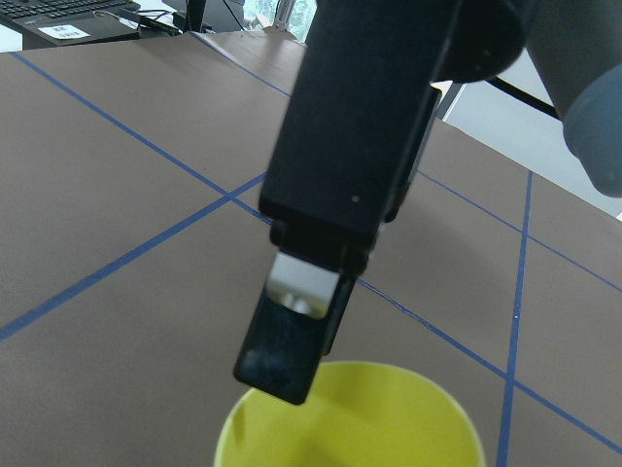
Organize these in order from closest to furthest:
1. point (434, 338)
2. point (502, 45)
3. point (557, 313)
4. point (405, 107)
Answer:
point (405, 107) → point (502, 45) → point (434, 338) → point (557, 313)

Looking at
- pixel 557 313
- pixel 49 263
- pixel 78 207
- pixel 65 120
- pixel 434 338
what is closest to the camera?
pixel 49 263

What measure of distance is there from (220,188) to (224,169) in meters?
0.05

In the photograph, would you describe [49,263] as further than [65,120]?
No

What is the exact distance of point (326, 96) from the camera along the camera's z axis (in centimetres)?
10.7

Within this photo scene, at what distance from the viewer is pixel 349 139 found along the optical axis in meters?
0.11

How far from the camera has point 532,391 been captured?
1.696ft

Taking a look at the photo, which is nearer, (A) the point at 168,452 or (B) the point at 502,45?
(B) the point at 502,45

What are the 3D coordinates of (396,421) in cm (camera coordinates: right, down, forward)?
(3.2, 7.1, 17.2)

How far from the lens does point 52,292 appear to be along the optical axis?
38.2cm

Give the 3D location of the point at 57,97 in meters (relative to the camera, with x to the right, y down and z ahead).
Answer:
(-0.341, -0.185, 0.606)

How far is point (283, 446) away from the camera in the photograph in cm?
16.6

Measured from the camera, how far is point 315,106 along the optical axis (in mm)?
108

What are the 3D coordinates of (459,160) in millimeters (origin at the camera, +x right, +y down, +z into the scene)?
(335, -170, 1020)

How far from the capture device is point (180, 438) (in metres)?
0.33

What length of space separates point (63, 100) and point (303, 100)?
617mm

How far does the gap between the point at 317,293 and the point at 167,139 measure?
22.25 inches

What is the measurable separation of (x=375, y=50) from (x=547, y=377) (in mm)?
563

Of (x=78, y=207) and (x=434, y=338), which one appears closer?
(x=78, y=207)

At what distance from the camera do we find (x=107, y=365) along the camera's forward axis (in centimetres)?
35.2

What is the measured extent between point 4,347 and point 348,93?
346 millimetres

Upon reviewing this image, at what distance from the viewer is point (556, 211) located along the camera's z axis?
100.3 cm

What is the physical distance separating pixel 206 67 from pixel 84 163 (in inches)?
16.91
